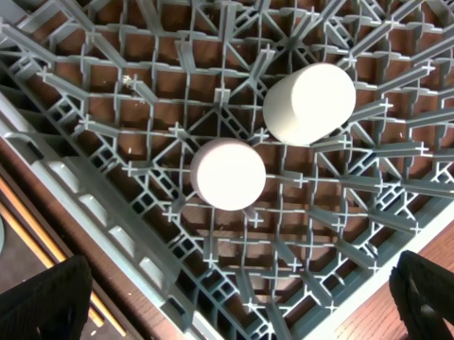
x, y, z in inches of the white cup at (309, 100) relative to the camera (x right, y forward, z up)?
(2.4, 10.1, 2.3)
